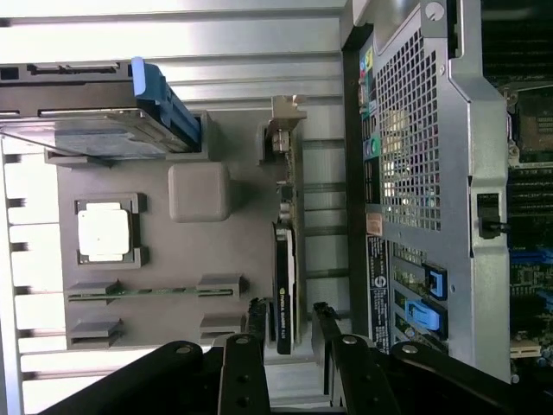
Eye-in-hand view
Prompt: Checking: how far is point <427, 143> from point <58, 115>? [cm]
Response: Approx. 18.4 centimetres

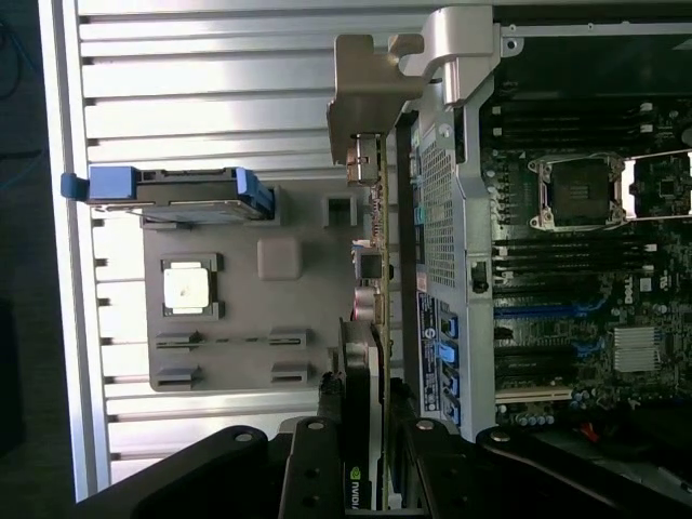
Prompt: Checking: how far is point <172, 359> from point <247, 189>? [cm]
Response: Approx. 23.9 centimetres

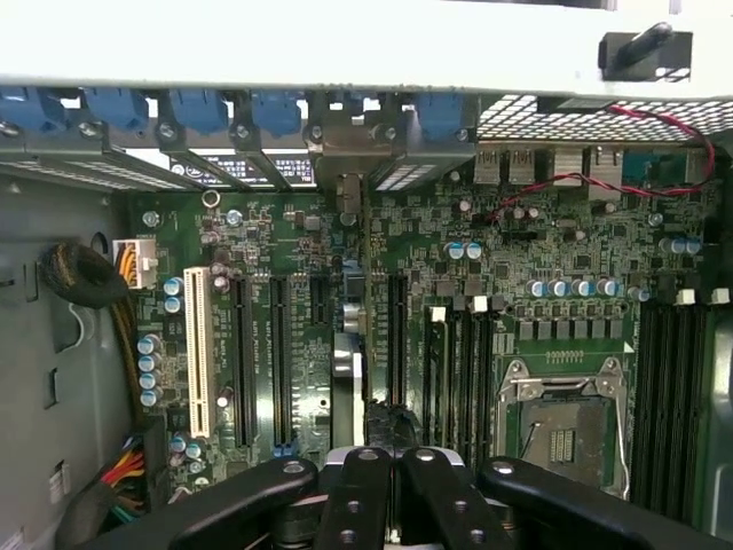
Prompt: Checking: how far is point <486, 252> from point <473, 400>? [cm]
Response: Approx. 8.2 centimetres

